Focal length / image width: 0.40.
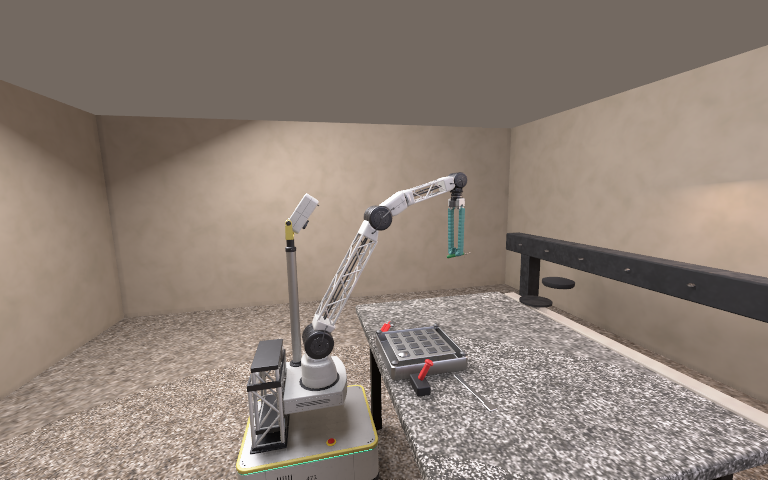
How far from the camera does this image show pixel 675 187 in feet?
8.78

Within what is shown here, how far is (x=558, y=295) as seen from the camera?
4017mm

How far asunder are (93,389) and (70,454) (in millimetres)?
767

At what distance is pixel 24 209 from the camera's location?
104.09 inches

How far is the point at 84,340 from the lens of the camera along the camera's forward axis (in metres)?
3.25

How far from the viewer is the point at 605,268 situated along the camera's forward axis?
7.332 ft

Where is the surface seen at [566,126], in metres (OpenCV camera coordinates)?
(2.153, -1.339, 3.763)

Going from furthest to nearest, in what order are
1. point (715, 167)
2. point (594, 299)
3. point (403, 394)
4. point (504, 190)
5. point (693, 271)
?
point (504, 190) → point (594, 299) → point (715, 167) → point (693, 271) → point (403, 394)

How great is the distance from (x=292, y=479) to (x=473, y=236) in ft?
13.22

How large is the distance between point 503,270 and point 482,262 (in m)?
0.41

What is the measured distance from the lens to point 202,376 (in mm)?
2636

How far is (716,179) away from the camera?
2.40 meters

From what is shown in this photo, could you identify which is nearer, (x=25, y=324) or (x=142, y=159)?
(x=25, y=324)

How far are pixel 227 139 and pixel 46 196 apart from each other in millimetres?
1754

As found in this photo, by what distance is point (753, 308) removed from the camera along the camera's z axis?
1.49m

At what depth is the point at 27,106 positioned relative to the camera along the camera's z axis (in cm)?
272.2

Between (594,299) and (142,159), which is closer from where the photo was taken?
(594,299)

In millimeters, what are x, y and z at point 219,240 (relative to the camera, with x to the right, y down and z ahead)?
(-2101, 6, 4075)

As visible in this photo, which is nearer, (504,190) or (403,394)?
(403,394)

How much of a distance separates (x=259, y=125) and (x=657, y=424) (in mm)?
4340

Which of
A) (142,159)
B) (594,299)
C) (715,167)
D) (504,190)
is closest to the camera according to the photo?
(715,167)

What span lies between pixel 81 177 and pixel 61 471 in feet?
9.36

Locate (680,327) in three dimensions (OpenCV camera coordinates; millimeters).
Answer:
(2502, 738, 2691)
